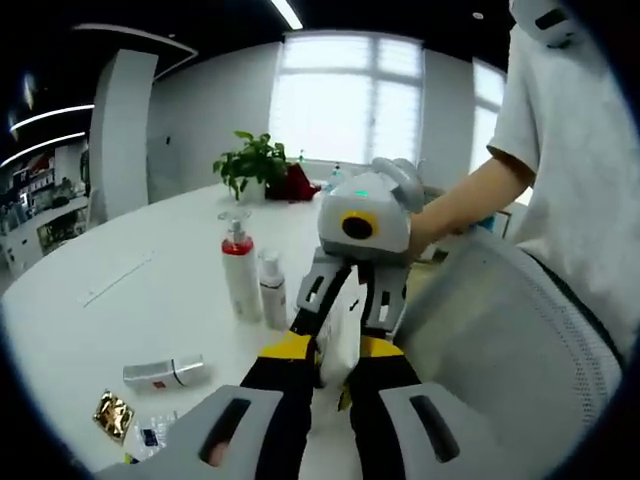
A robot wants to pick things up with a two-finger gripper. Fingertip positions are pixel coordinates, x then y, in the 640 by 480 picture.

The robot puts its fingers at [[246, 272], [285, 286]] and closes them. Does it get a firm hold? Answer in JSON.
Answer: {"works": false, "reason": "blocked"}

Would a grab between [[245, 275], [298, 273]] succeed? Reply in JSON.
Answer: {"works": false, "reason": "blocked"}

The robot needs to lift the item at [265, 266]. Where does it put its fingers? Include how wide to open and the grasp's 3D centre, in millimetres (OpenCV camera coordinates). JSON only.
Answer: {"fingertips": [[254, 284], [285, 266]], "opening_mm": 59, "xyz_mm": [-69, 45, 267]}

